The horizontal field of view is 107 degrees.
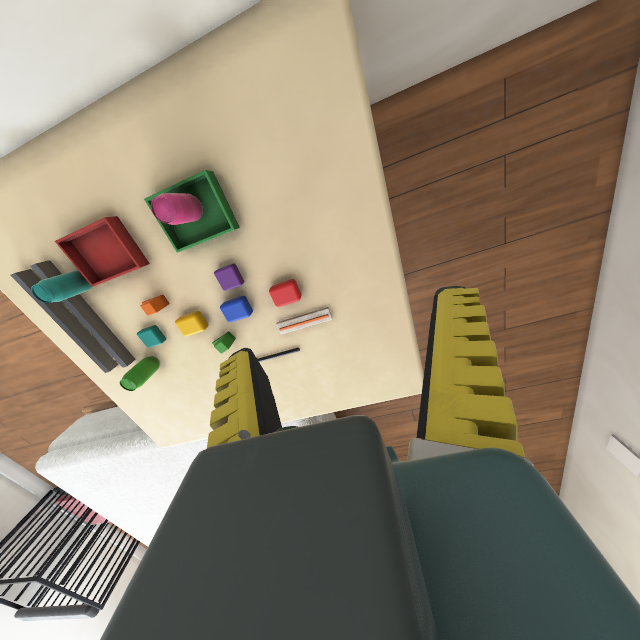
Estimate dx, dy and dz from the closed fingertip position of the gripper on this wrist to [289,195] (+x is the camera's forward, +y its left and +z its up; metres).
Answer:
(0.292, 0.069, 0.240)

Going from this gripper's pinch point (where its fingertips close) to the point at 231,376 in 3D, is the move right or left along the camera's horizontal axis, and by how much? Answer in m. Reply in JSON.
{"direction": "left", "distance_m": 0.058}

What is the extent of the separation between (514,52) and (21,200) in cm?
156.0

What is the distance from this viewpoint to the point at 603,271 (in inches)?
47.60

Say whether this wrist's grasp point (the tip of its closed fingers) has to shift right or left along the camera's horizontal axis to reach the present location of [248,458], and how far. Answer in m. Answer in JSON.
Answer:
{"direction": "left", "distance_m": 0.024}

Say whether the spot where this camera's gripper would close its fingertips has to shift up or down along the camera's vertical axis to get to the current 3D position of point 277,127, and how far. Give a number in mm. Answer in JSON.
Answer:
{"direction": "up", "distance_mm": 328}

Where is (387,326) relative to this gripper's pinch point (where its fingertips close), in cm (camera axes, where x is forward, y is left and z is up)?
(40.9, -14.4, -0.3)

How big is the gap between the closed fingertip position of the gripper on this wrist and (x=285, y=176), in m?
0.393

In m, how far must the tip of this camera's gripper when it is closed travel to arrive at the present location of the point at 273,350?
0.479

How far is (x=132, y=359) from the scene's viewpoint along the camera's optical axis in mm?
622

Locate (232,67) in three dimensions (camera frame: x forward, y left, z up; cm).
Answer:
(35.7, 13.2, 38.1)

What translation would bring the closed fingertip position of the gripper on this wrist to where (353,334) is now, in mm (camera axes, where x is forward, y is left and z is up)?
(423, -67, -23)

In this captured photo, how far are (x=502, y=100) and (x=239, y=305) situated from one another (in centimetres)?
130.0

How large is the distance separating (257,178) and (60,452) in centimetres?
180.5

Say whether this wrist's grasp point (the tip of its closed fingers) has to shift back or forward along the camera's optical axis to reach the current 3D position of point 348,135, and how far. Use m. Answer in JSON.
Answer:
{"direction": "forward", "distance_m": 0.247}

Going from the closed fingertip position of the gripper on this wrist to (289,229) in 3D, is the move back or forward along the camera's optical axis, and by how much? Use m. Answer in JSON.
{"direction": "forward", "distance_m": 0.319}

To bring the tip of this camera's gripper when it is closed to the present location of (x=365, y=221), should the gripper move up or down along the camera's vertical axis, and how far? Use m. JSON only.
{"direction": "up", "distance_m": 0.199}

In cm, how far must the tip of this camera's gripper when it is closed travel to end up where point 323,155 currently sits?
39.2

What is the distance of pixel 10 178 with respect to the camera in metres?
0.442

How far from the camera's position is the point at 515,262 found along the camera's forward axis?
1.224m
